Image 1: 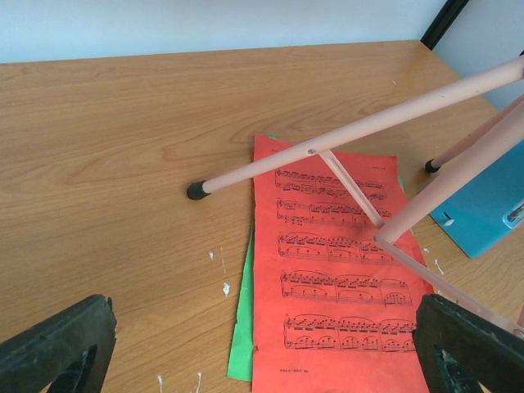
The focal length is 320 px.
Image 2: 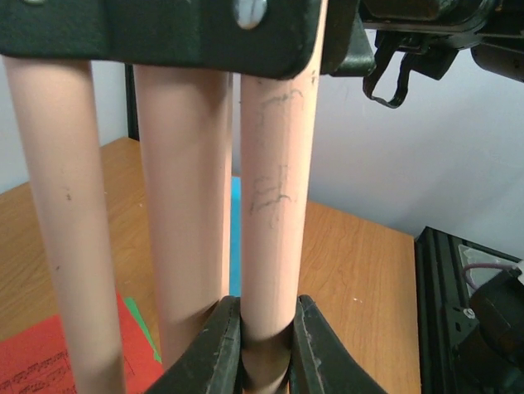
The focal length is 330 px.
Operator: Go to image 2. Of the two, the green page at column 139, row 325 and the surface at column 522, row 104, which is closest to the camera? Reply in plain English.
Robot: That's the green page at column 139, row 325.
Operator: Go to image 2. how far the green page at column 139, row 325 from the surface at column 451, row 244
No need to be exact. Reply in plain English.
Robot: Somewhere around 0.59 metres.
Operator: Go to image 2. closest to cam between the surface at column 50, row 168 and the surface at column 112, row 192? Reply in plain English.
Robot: The nearer one is the surface at column 50, row 168.
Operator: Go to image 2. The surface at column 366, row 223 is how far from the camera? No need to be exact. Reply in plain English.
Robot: Somewhere near 0.66 metres.
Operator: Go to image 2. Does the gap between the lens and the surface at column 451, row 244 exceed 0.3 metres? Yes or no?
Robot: Yes.
